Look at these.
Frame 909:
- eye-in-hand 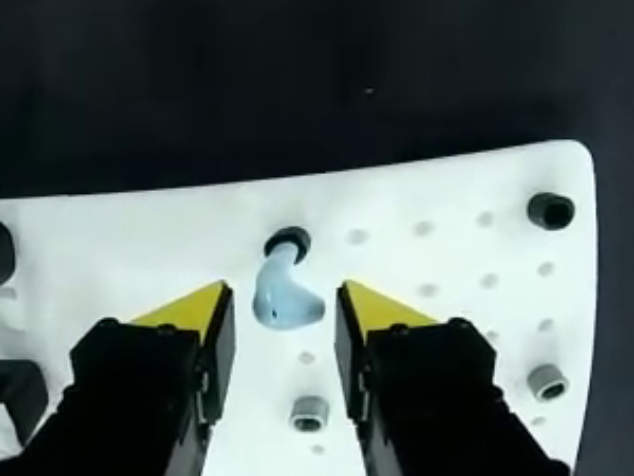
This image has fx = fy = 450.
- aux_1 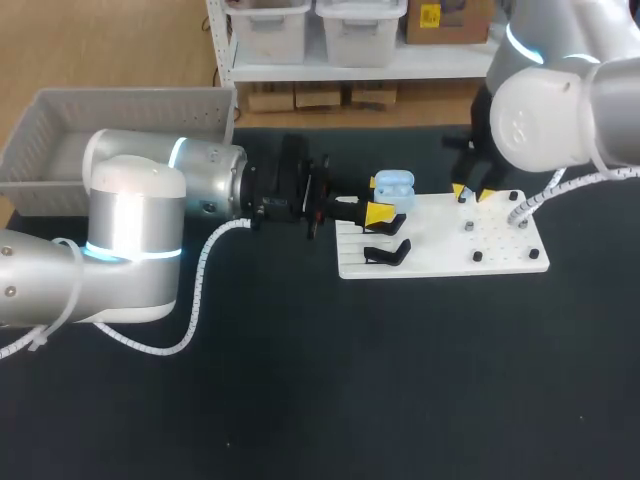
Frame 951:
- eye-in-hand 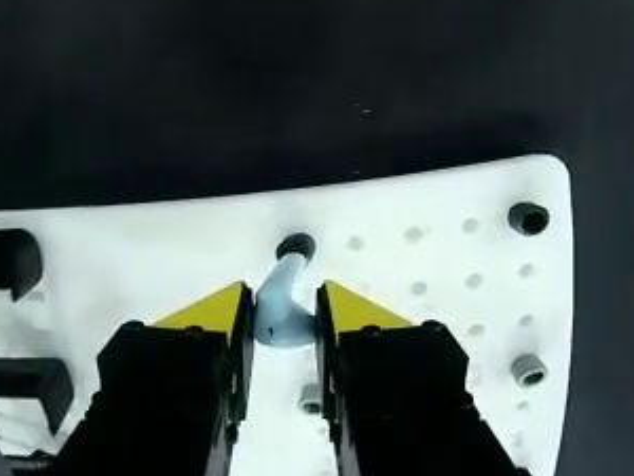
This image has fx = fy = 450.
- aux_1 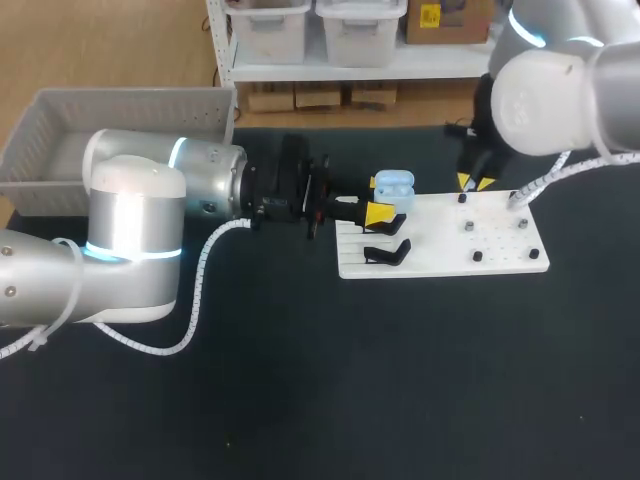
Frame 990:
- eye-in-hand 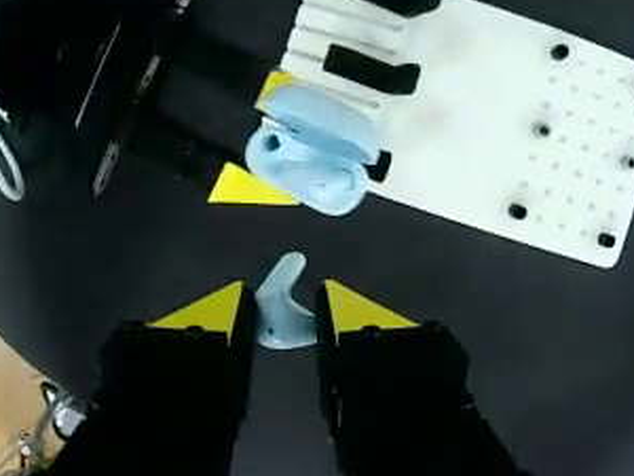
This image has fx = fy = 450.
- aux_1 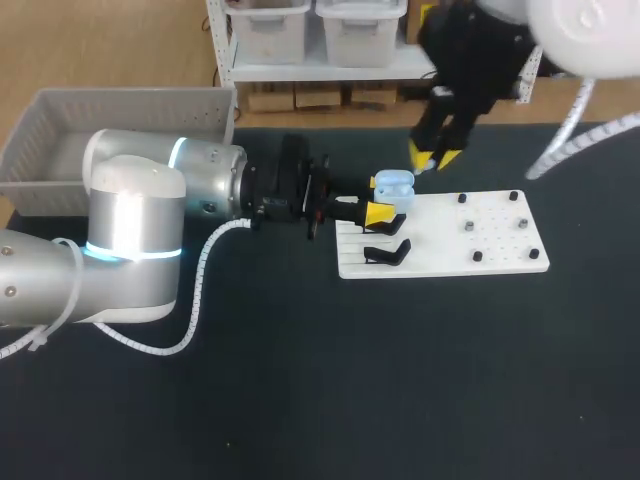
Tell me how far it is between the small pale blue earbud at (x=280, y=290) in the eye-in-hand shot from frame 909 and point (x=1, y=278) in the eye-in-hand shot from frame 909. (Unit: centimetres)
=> 11.4
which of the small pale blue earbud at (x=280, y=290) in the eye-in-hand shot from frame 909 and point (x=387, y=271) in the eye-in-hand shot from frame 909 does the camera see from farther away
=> point (x=387, y=271) in the eye-in-hand shot from frame 909
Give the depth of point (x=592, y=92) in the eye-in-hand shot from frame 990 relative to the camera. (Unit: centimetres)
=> 27.6
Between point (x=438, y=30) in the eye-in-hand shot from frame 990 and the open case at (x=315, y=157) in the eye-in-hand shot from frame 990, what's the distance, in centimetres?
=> 18.5
